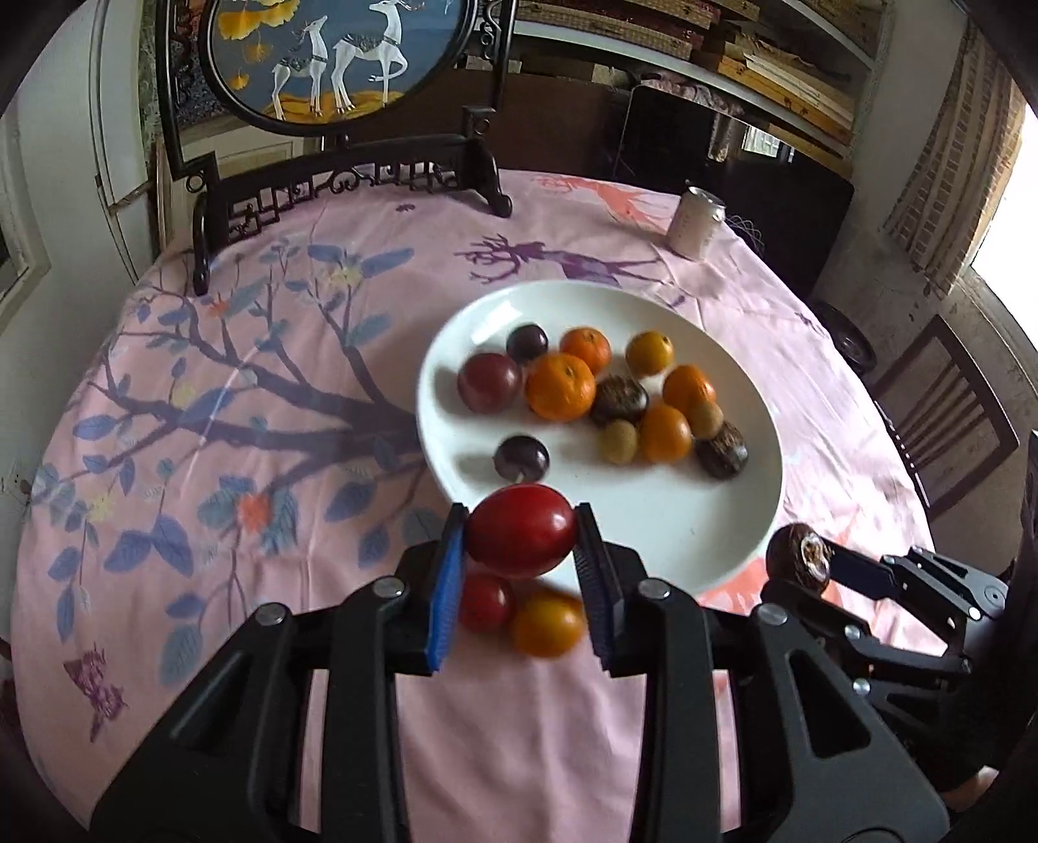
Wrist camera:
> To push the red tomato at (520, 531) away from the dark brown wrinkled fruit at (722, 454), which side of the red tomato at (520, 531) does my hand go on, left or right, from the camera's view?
Right
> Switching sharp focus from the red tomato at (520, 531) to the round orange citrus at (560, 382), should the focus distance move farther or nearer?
Farther
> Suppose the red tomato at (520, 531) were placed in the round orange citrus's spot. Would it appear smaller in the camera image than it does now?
Yes
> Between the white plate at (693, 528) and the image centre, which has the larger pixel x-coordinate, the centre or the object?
The object
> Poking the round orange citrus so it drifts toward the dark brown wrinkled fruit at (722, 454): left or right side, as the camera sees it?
Left
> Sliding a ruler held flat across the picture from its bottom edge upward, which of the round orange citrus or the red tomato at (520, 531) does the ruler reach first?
The red tomato
